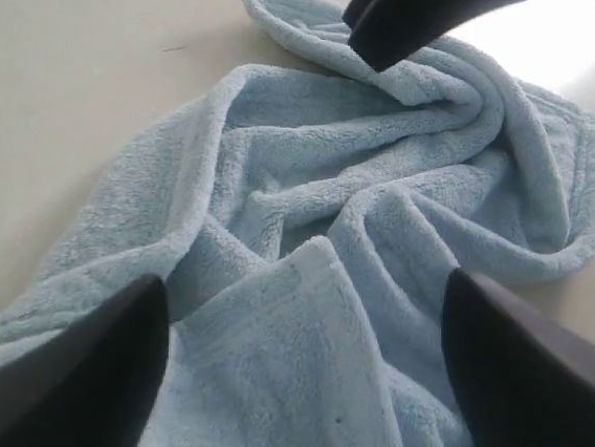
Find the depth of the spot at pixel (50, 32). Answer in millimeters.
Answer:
The camera is 295 millimeters from the spot at pixel (50, 32).
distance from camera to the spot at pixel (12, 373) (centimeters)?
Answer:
Around 7.5 centimeters.
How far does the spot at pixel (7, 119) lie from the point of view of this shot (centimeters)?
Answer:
Somewhere near 25.9 centimeters.
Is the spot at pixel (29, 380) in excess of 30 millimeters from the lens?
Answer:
Yep
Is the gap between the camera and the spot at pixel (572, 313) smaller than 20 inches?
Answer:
Yep
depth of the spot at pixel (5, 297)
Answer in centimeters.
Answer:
I'd say 21.8 centimeters.
